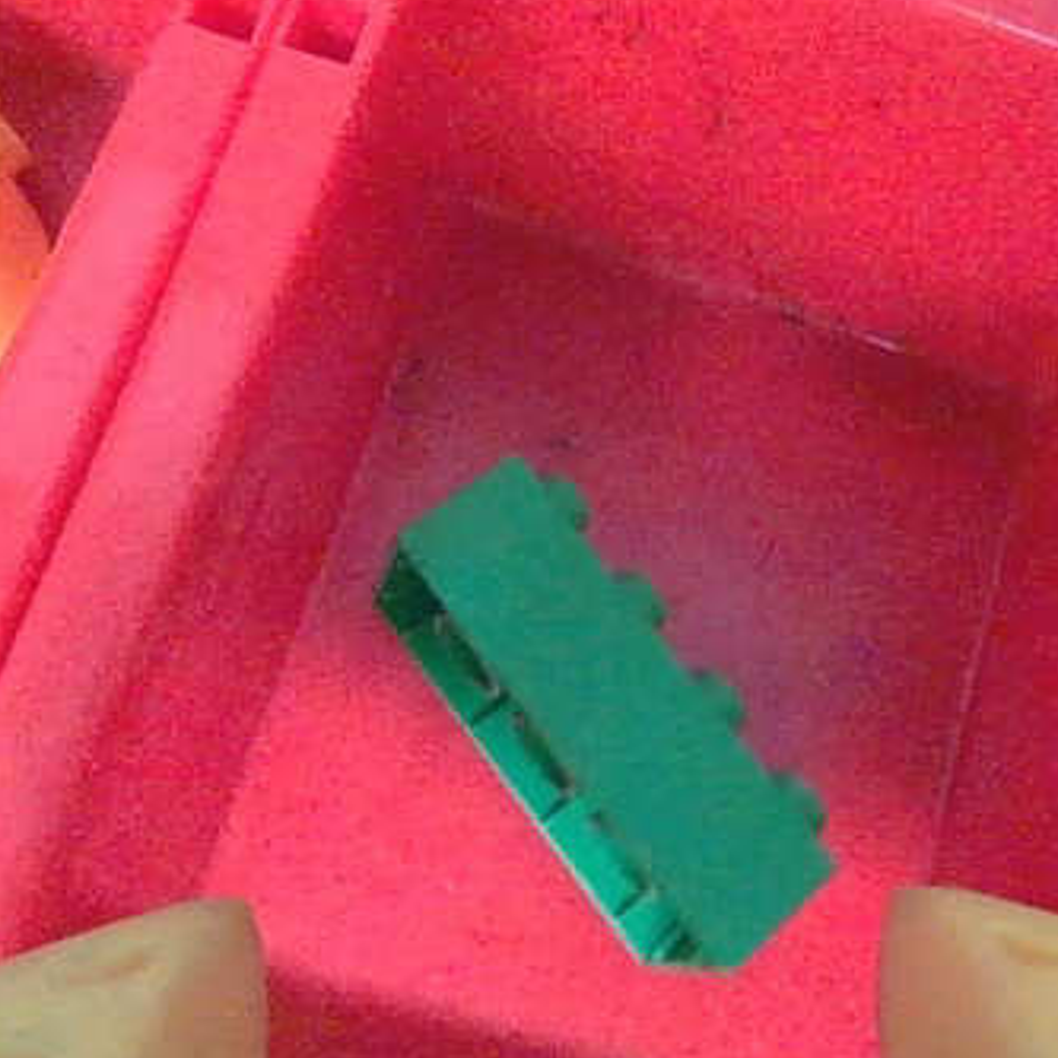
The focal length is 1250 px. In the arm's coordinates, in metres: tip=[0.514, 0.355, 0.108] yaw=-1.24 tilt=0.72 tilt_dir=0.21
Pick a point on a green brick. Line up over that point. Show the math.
Green brick: at (608, 754)
Where the gripper would land: (509, 898)
Error right in the picture ≈ 0.009 m
Error up in the picture ≈ 0.018 m
Picture right, in the arm's axes = (cos(yaw), sin(yaw)) = (cos(-1.24), sin(-1.24)) = (0.325, -0.946)
Picture up, in the arm's axes = (-sin(yaw), cos(yaw)) = (0.946, 0.325)
Move = error right · picture right + error up · picture up = 0.009 · (0.325, -0.946) + 0.018 · (0.946, 0.325) = (0.020, -0.003) m
New position = tip + move = (0.514, 0.355) + (0.020, -0.003) = (0.534, 0.352) m
Distance to move = √(0.020² + (-0.003)²) = 0.02022 m
Lined up before the move (within 0.02 m)? 0.02022 ≥ 0.02, so no
